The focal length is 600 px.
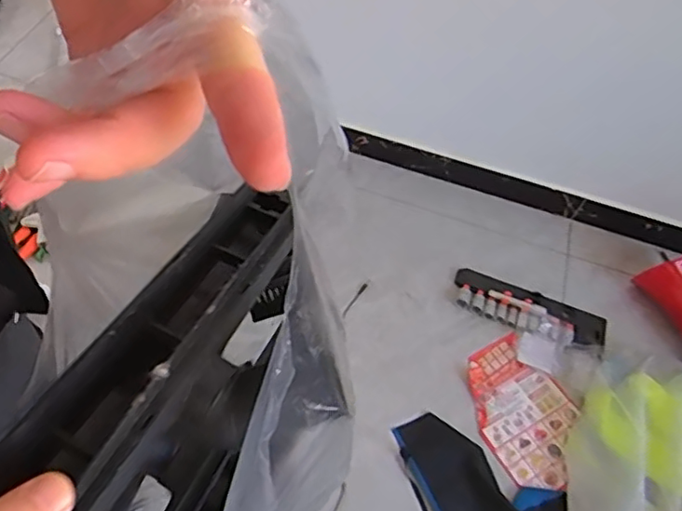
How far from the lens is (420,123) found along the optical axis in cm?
161.4

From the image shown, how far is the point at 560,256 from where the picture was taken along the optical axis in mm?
1480

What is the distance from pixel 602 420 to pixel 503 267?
379 mm

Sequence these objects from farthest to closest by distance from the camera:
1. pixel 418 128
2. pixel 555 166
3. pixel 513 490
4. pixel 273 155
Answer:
pixel 418 128 > pixel 555 166 > pixel 513 490 > pixel 273 155

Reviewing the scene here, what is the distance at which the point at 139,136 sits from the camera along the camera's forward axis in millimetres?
144

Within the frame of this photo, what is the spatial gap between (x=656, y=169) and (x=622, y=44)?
370 millimetres

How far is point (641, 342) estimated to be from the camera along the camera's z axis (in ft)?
4.56

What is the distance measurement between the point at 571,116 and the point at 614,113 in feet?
0.27

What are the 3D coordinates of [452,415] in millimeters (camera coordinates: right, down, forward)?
(209, 308, 1240)

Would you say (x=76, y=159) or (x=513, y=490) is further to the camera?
(x=513, y=490)

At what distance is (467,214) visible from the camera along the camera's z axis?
5.015 ft

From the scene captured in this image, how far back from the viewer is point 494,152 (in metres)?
1.56

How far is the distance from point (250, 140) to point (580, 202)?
1.50m

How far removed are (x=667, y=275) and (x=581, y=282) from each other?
0.17 metres

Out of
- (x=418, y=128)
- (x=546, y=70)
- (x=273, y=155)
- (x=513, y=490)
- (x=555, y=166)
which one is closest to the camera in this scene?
(x=273, y=155)

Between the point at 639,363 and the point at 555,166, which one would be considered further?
the point at 555,166

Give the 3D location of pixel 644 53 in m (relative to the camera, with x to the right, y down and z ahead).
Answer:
(0.539, -0.370, 1.146)

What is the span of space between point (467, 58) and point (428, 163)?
0.27 m

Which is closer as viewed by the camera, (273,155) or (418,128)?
(273,155)

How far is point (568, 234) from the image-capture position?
60.03 inches

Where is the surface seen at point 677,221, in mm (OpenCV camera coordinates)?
(756, -86, 1481)

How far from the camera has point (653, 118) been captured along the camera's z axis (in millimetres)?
1305

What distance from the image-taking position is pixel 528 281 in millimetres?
1444
